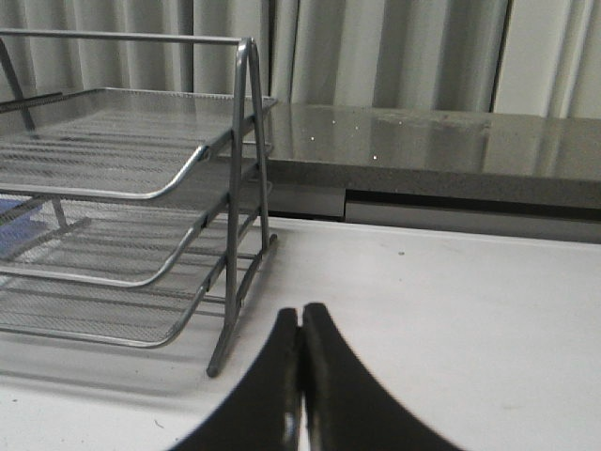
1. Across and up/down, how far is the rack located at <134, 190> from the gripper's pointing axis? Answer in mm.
123 millimetres to the left and 30 millimetres down
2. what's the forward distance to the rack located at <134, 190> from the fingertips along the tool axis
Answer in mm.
222 millimetres
